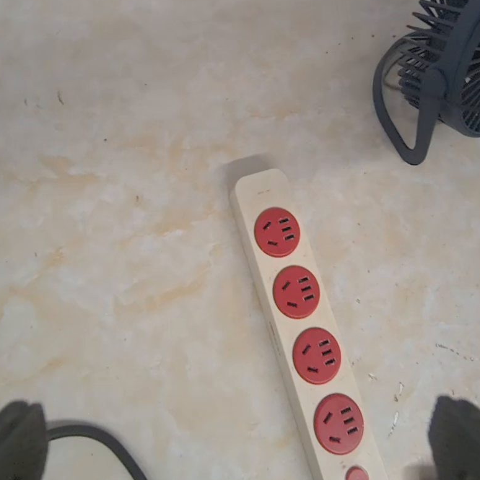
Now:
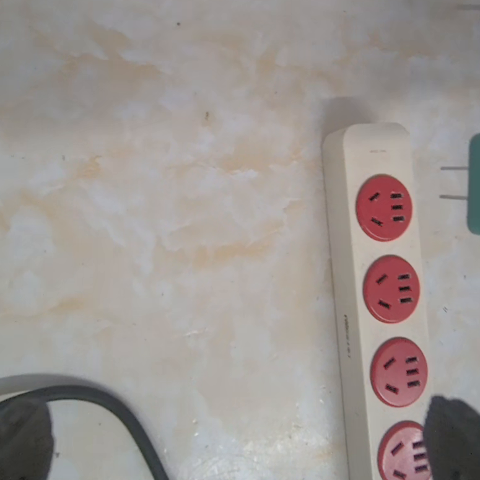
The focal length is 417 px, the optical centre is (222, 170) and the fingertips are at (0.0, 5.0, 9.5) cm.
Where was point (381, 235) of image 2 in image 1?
[279, 252]
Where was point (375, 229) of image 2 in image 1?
[273, 249]
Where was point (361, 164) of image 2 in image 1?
[252, 204]
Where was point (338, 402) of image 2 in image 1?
[284, 396]
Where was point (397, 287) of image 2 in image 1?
[300, 288]
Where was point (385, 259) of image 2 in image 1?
[286, 270]
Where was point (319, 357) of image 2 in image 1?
[260, 362]
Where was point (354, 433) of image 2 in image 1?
[298, 417]
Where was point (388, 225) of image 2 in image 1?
[282, 243]
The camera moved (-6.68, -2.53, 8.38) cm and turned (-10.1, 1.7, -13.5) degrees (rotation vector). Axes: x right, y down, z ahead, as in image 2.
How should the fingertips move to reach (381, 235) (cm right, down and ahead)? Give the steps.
Same point in image 1: (279, 252)
Lens distortion: small
Corrected for the turn = (279, 252) rotated by (10.1, -1.7, 13.5) degrees = (254, 187)
Parallax in x = 254 - 381 = -127 px
Pixels from centre = 254 - 222 = 32 px
Depth = (focal length * move right - pixels from centre * move ahead) / parallax = (417 * (-6.68) - 32 * 8.38) / (-127) = (-2785.56 - 268.16) / (-127) = -3053.72 / (-127) = 24.0 cm
Right of the camera ~ 9.2 cm
Down from the camera ~ 3.5 cm
From the fingertips = (right, down, depth) - fingertips = (9.2, 3.5, 24.0) - (0.0, 5.0, 9.5) = (9.2, -1.5, 14.5) cm
Between the fingers? no
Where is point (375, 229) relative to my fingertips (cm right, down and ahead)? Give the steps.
Same point in image 1: (273, 249)
Lens distortion: small
Corrected for the turn = (273, 249) rotated by (10.1, -1.7, 13.5) degrees = (249, 183)
Parallax in x = 249 - 375 = -126 px
Pixels from centre = 249 - 222 = 27 px
Depth = (focal length * move right - pixels from centre * move ahead) / parallax = (417 * (-6.68) - 27 * 8.38) / (-126) = (-2785.56 - 226.26) / (-126) = -3011.82 / (-126) = 23.9 cm
Right of the camera ~ 8.8 cm
Down from the camera ~ 3.2 cm
From the fingertips = (right, down, depth) - fingertips = (8.8, 3.2, 23.9) - (0.0, 5.0, 9.5) = (8.8, -1.8, 14.4) cm
Between the fingers? no
